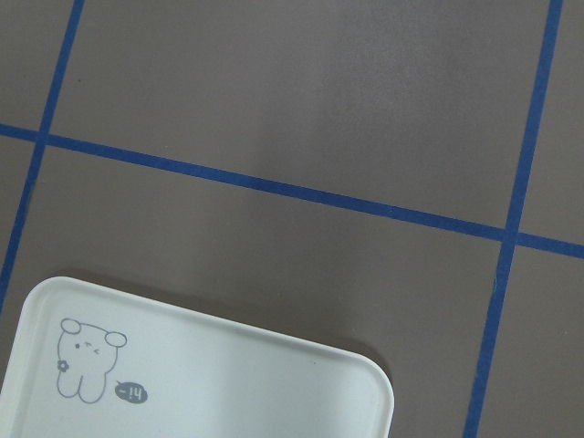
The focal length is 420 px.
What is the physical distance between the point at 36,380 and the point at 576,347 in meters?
0.438

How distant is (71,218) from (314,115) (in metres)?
0.229

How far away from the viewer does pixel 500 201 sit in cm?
33.3

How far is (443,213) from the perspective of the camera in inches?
13.25

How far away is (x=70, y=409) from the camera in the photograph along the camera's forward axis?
352 mm

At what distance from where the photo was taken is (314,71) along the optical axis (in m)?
0.355

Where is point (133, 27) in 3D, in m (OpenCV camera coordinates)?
(-0.141, -0.169, 0.374)

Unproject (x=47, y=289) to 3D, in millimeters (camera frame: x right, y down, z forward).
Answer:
(-208, 62, 358)

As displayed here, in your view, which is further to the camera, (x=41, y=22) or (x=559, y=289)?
(x=41, y=22)

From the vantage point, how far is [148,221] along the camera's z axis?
14.19 inches

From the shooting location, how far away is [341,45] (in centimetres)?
35.4

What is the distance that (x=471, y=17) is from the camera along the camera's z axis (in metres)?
0.345

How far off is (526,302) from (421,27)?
0.236 meters

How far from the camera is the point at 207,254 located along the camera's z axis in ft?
1.159

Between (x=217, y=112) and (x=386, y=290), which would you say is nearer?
(x=386, y=290)

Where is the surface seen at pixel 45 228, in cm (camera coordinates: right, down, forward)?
(-21.7, 1.0, 36.9)

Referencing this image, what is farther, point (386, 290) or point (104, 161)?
point (104, 161)

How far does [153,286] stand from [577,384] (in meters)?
0.343

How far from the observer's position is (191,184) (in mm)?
359

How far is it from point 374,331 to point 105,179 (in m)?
0.262

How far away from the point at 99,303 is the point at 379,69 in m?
0.306
